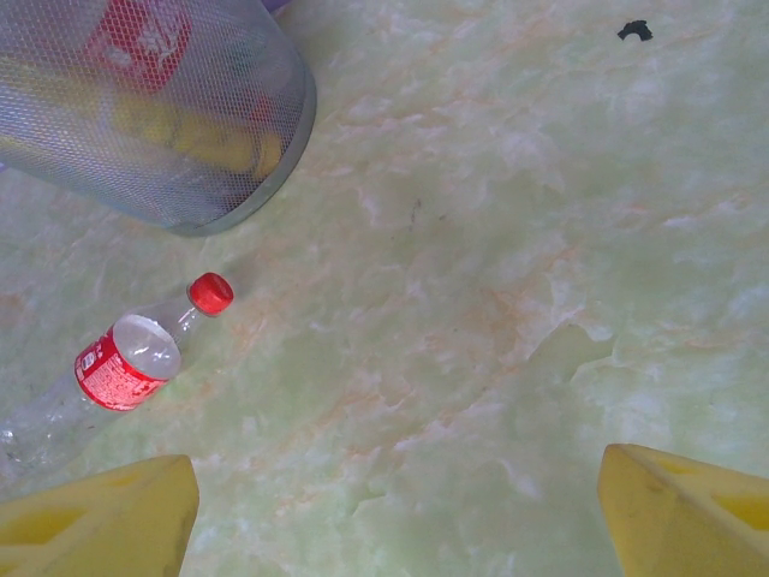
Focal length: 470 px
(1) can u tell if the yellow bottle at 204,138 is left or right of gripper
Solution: Left.
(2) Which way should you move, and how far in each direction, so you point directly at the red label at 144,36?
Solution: Left: 14.5 cm, up: 9.3 cm.
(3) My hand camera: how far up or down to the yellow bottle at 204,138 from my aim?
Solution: Up: 3.0 cm.
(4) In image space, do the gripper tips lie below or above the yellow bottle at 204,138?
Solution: Below.
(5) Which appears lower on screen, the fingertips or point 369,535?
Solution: Point 369,535.
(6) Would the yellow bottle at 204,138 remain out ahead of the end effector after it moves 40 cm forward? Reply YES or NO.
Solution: NO.
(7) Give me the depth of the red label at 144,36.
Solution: 27.2 cm.
